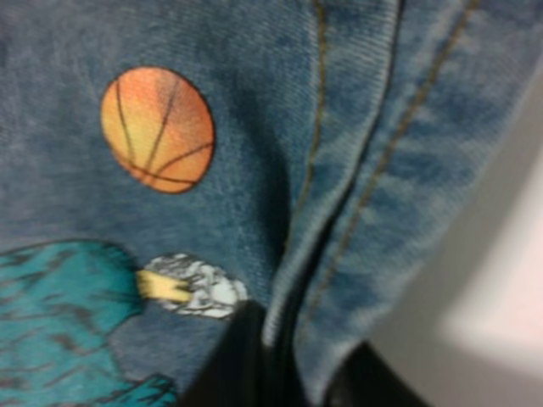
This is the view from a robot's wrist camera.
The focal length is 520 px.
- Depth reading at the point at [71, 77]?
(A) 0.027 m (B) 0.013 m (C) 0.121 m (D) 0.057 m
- (C)
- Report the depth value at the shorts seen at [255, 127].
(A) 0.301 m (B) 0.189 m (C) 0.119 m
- (C)
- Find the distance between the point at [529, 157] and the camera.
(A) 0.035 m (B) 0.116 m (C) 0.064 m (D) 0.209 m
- (B)
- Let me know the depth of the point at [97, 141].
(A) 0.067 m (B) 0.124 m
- (B)
